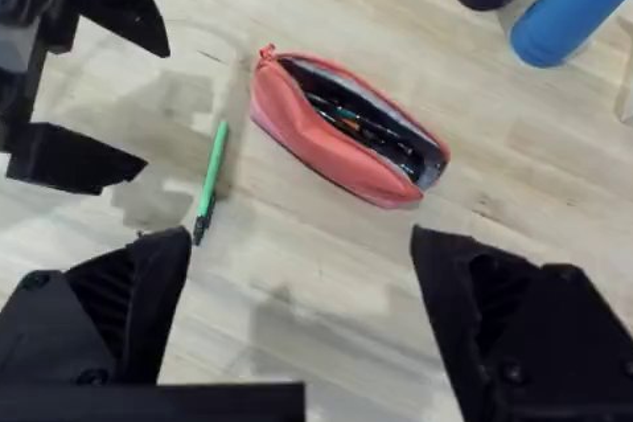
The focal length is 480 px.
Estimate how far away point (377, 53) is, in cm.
59.1
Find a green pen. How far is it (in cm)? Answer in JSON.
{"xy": [208, 193], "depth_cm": 53.9}
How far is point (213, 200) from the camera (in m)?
0.544
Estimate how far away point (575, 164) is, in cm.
57.8
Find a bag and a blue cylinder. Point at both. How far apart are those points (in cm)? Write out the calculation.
Bag: pixel (320, 110), depth ≈ 50.3 cm
Blue cylinder: pixel (580, 0), depth ≈ 49.2 cm
Offset across the image ≈ 28.7 cm
Depth offset = 50.3 − 49.2 = 1.1 cm
Distance = √(offset across the image² + depth offset²) = √(28.7² + 1.1²) = 28.7 cm
